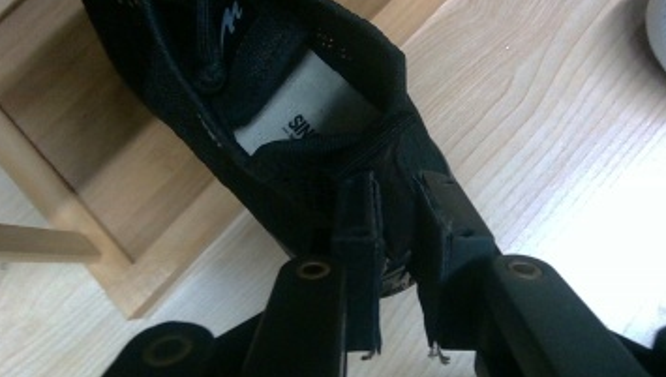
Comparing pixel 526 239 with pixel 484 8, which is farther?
pixel 484 8

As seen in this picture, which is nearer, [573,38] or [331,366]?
[331,366]

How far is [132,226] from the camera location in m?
0.233

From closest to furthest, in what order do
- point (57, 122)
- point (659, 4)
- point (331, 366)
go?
point (331, 366) → point (659, 4) → point (57, 122)

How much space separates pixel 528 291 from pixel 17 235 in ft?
0.692

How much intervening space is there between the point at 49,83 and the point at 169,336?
26.6 cm

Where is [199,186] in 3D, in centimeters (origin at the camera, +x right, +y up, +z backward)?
(-7.4, 0.1, -23.1)

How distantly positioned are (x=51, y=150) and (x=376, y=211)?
0.241m

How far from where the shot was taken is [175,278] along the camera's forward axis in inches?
8.89

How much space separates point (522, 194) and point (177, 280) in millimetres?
191

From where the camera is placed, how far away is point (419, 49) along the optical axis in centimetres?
23.2

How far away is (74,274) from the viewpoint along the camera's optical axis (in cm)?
23.8

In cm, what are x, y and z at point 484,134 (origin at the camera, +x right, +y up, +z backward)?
(8.2, 2.9, -21.6)

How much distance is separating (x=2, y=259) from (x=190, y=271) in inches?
3.14

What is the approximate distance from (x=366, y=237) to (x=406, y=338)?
0.465 feet

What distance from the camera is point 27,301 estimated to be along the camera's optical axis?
0.239 m

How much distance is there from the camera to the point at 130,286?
0.222 meters

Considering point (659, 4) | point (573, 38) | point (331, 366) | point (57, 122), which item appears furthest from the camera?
point (57, 122)

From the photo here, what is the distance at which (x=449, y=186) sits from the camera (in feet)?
0.326

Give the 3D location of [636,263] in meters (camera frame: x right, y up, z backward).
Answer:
(0.150, -0.037, -0.190)

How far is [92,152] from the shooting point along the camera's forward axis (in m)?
0.247

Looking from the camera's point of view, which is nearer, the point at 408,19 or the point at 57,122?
the point at 408,19

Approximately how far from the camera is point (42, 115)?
0.849 ft
